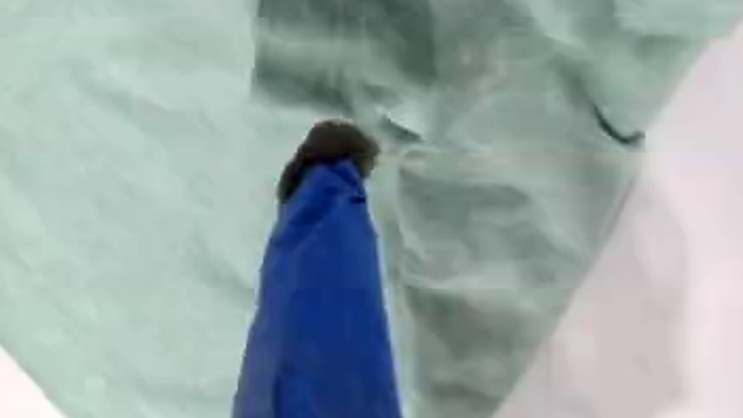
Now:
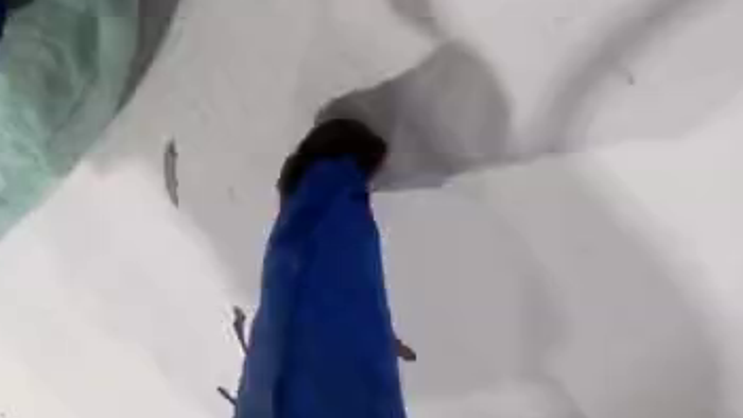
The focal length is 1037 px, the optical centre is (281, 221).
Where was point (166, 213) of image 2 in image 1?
hidden
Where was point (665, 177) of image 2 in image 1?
[681, 384]
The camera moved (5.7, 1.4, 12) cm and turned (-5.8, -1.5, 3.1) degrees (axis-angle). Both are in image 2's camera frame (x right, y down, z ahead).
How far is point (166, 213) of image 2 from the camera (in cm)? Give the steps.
In image 1: hidden, so can't triangulate
Estimated depth ≈ 17.8 cm
